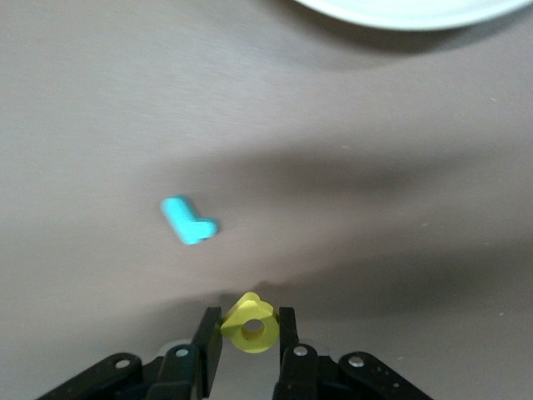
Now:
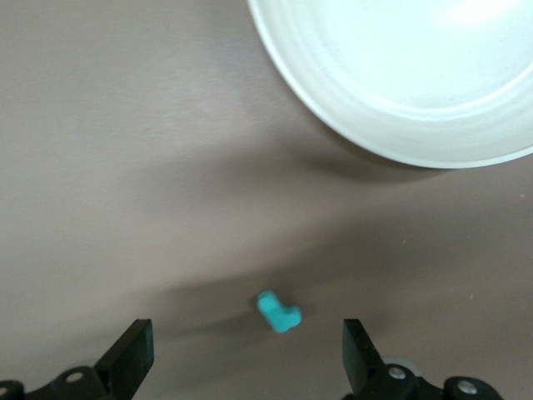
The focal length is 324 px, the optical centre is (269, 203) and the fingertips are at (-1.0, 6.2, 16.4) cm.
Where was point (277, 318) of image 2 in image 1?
[185, 226]
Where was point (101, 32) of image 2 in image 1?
out of view
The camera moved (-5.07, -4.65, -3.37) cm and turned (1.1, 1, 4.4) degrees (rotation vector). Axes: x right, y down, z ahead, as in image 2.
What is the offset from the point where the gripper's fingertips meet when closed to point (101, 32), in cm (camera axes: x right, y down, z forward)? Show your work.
Same point in image 1: out of view, so can't triangulate
Estimated depth ≈ 16.0 cm
Right of the camera = (x - centre x) · depth / focal length = (101 - 269) · 16.0 / 324 = -8.3 cm
Down from the camera = (y - centre y) · depth / focal length = (32 - 203) · 16.0 / 324 = -8.4 cm
Offset = (right, down, depth) - fingertips = (-8.3, -8.4, 16.0) - (-1.0, 6.2, 16.4) = (-7.3, -14.6, -0.4) cm
Between the fingers? no
